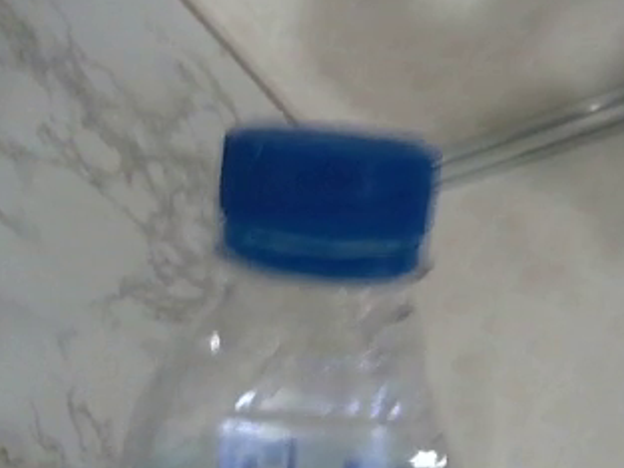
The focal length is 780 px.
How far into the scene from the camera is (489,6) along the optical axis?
64.8 cm

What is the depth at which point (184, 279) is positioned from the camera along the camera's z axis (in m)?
0.473

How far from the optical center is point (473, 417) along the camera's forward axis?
739 mm

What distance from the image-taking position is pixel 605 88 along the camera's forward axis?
2.518ft

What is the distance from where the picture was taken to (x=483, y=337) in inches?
30.18

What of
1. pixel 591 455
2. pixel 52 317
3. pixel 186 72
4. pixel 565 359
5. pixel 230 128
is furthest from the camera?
pixel 565 359

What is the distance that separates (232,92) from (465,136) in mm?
290

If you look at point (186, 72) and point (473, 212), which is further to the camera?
point (473, 212)

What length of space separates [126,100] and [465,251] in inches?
17.43

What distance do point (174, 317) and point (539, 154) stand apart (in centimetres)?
49.3

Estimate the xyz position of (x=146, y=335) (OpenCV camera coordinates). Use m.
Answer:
(-0.089, 0.055, 0.420)

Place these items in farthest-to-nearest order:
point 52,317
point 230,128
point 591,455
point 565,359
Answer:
point 565,359
point 591,455
point 230,128
point 52,317

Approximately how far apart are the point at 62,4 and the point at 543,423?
53.3 centimetres

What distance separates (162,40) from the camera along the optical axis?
54.5 cm

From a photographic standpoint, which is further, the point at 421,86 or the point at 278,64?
the point at 421,86

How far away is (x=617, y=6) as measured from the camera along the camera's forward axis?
66.5 cm

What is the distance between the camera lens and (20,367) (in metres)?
0.328

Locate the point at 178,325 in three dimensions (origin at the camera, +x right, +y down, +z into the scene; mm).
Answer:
(-78, 54, 453)

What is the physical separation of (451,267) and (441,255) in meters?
0.019

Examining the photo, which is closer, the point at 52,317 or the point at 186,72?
the point at 52,317

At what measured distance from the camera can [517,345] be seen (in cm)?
74.8

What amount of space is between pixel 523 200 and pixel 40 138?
0.545m

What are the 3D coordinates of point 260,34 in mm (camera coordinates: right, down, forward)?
(-42, -163, 652)
